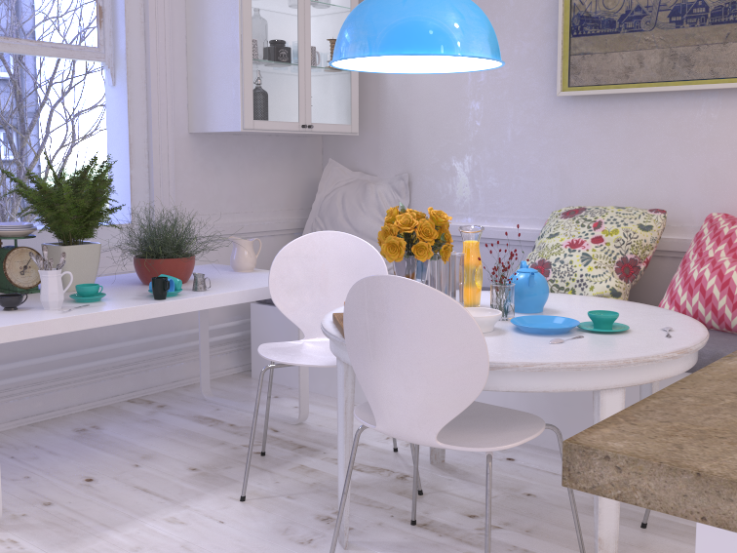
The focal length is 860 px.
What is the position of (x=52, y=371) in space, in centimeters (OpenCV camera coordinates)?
(-135, 40, 376)

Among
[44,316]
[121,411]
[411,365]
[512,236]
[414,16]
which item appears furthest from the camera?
[512,236]

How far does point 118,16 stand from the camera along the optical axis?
13.1ft

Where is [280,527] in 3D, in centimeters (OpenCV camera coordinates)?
(-27, 76, 265)

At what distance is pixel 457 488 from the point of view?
9.67 ft

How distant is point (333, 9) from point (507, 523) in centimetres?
279

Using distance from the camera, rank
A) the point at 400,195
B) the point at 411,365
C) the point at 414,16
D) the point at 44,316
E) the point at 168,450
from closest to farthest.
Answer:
1. the point at 411,365
2. the point at 414,16
3. the point at 44,316
4. the point at 168,450
5. the point at 400,195

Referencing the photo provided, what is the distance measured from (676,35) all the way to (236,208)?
7.54 feet

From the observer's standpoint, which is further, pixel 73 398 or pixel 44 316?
pixel 73 398

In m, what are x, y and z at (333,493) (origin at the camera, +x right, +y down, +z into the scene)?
(-0.11, 0.72, 2.91)

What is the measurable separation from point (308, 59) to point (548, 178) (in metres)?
1.32

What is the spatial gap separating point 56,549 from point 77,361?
1506 mm

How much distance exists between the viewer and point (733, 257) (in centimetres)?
316

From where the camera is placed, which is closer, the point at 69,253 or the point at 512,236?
the point at 69,253

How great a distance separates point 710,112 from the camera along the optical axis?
352cm

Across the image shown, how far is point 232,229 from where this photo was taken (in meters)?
4.49

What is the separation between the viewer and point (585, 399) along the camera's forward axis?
10.5 ft

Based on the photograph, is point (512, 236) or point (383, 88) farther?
point (383, 88)

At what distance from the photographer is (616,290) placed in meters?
3.39

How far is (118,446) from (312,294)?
98cm

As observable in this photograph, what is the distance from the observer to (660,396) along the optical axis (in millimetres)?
982

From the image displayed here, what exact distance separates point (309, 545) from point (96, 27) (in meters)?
2.65

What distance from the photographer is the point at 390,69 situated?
9.93 feet
